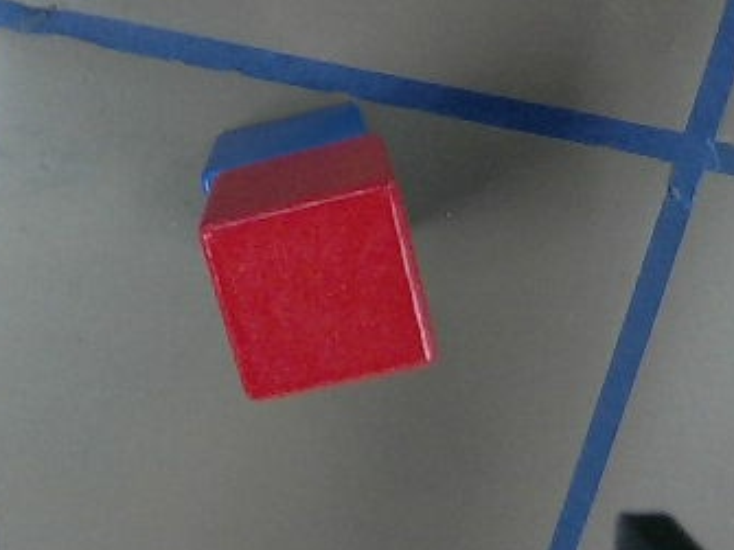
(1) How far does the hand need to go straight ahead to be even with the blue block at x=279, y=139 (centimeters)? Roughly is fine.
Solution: The blue block at x=279, y=139: 15cm.
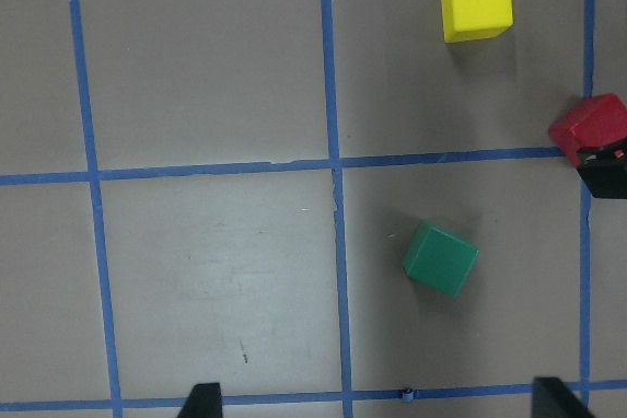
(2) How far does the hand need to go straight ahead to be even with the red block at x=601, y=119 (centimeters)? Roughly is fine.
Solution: The red block at x=601, y=119: 29cm.
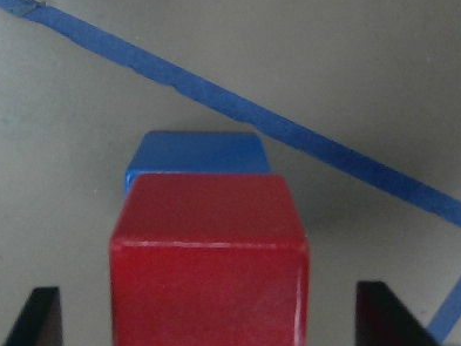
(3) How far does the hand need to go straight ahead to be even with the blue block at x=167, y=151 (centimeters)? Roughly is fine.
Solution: The blue block at x=167, y=151: 4cm.
